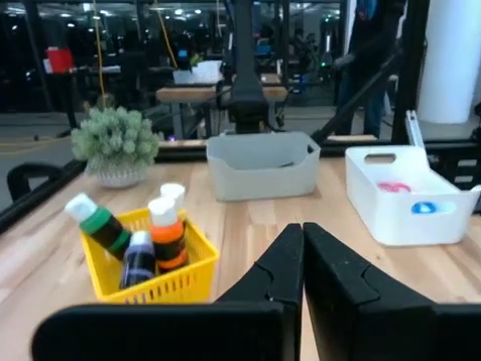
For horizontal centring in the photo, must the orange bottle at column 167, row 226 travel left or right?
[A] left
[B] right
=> [B]
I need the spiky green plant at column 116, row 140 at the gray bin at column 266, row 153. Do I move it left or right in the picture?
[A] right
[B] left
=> [A]
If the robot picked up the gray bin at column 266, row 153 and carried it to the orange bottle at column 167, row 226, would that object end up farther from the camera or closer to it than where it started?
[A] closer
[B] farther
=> [A]
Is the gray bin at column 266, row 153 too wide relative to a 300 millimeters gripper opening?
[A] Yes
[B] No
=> [B]
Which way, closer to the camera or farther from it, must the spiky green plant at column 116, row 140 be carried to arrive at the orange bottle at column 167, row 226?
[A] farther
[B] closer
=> [B]
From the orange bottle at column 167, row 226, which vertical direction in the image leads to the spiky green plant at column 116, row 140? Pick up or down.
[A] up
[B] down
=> [A]
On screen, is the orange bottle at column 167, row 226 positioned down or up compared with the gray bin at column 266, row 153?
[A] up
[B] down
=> [B]
